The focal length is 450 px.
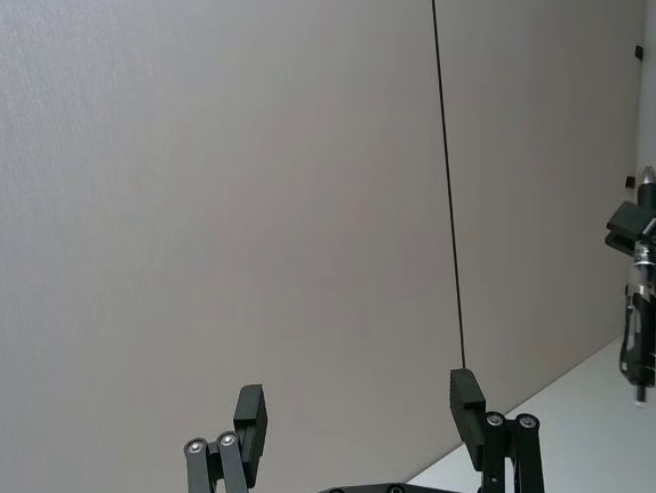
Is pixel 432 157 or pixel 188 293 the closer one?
pixel 188 293

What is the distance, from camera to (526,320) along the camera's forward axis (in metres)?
0.60

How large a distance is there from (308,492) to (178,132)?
1.122 ft

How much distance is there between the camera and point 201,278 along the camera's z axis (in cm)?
35.2

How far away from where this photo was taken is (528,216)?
0.58 m

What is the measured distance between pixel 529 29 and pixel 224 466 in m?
0.59

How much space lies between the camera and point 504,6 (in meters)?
0.51

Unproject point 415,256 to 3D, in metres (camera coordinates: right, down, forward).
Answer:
(0.093, 0.011, 0.476)

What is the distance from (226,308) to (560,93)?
20.47 inches

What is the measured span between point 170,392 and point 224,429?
59 mm

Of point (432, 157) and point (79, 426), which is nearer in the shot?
point (79, 426)

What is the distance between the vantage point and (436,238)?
491 mm

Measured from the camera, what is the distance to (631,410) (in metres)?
0.58

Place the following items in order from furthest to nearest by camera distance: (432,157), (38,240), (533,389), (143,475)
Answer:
(533,389), (432,157), (143,475), (38,240)

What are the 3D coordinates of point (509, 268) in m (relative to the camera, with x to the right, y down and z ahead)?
(0.231, 0.028, 0.566)

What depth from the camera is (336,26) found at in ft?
1.30

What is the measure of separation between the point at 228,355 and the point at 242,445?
0.711ft

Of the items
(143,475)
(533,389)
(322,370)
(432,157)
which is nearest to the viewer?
(143,475)

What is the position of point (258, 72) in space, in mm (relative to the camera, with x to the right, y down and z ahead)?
(-55, -140, 361)

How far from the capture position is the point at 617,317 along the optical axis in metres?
0.75

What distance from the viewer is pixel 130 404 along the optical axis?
331 millimetres

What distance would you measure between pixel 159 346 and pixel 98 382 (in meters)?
0.05

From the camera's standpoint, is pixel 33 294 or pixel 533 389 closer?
pixel 33 294
